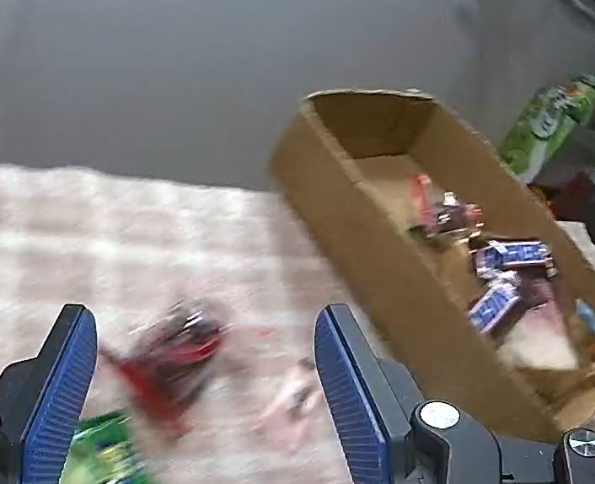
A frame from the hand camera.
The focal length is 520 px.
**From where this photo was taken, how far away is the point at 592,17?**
80.1cm

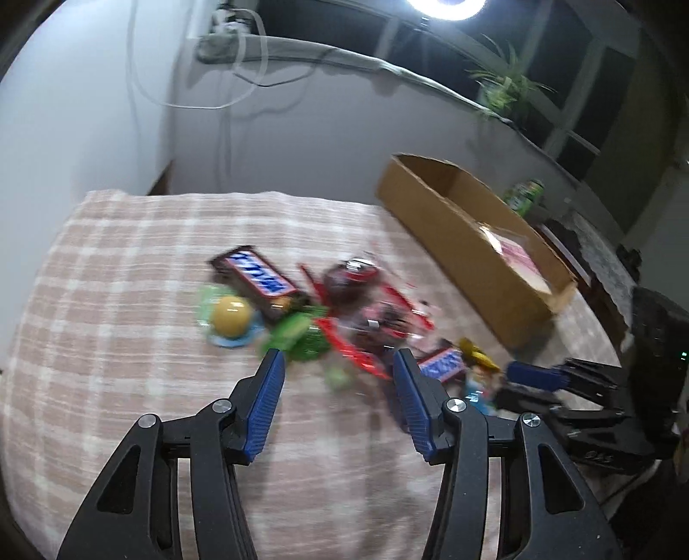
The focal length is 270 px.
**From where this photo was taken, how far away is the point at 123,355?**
11.7cm

